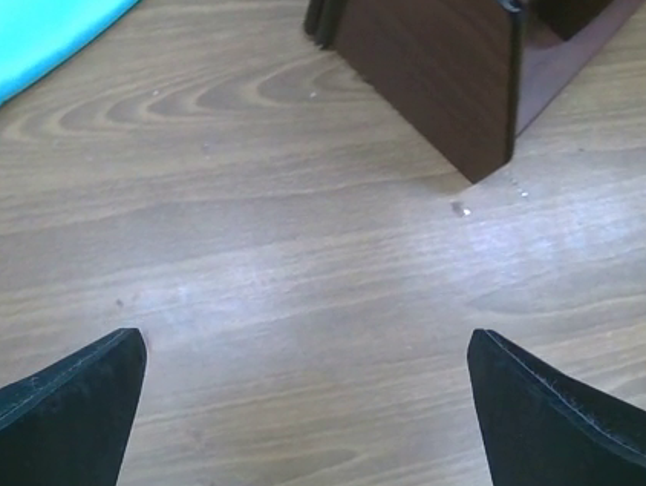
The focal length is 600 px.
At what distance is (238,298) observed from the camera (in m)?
0.333

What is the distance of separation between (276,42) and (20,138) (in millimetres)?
155

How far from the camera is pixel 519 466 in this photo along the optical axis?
11.1 cm

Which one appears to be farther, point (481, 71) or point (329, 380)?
point (329, 380)

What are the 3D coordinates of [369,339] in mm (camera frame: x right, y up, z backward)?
(26, -54, -336)

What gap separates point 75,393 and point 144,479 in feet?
0.749

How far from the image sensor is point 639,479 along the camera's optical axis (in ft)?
0.224

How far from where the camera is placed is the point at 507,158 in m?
0.310

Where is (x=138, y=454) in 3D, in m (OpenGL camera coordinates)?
(-0.098, -0.112, -0.314)

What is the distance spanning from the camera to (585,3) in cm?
30.2

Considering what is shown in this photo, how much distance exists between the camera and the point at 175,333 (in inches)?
12.85

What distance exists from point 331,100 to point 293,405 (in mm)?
177

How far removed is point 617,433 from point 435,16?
0.222 m

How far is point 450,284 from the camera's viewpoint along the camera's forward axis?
34.6cm

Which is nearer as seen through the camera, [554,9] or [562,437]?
[562,437]

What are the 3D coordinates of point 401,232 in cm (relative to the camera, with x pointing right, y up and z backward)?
(4.6, 0.6, -34.9)

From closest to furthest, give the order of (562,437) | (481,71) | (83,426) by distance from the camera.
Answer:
(562,437) → (83,426) → (481,71)

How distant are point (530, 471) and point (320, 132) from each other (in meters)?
0.273

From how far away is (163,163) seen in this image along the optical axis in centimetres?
34.2

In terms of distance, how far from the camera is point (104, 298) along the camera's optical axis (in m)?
0.326

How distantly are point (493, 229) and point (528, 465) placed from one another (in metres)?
0.261

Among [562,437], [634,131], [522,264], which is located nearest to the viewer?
[562,437]

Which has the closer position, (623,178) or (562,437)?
(562,437)
